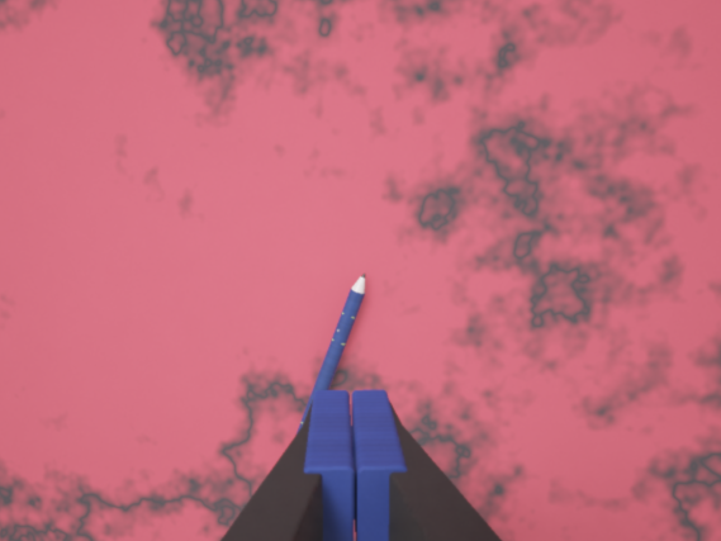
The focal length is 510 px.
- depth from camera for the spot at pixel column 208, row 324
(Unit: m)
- 0.244 m
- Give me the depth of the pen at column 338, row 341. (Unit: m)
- 0.231 m
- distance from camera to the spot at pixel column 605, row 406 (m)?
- 0.228 m
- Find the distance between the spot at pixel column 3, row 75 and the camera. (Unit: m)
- 0.243 m
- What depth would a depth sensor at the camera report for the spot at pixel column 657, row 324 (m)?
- 0.223 m
